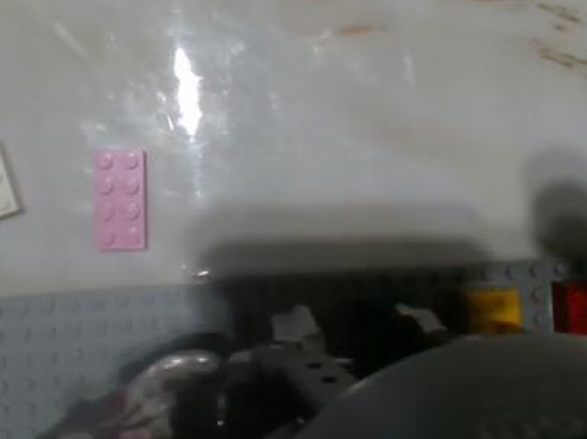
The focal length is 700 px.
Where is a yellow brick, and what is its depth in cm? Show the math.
Position in the image: (491, 306)
Edges: (465, 311), (519, 311)
Apparent size = 519 - 465 = 54 px
True size ≈ 1.7 cm
Depth = focal length × true size / apparent size = 700 × 1.7 / 54 = 22.0 cm
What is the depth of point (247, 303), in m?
0.23
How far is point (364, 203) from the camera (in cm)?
23.2
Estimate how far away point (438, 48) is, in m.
0.23
